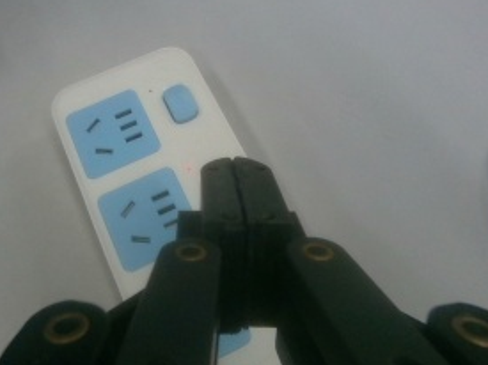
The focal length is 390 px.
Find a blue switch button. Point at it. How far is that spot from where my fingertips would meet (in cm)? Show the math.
Where the fingertips would meet: at (228, 185), depth: about 11.2 cm
Blue switch button: at (178, 100), depth: about 17.3 cm
Ahead = object depth - fingertip depth = 17.3 - 11.2 = 6.1 cm
Right of the fingertips: about -1.8 cm
Down from the fingertips: about -3.5 cm
Straight-line distance = sqrt(ahead^2 + right^2 + down^2) = sqrt(6.1^2 + (-1.8)^2 + (-3.5)^2) = 7.3 cm
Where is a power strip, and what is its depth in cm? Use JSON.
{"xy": [142, 124], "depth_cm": 17.1}
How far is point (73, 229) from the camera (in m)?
0.18
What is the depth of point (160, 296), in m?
0.06
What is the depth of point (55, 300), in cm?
17.5
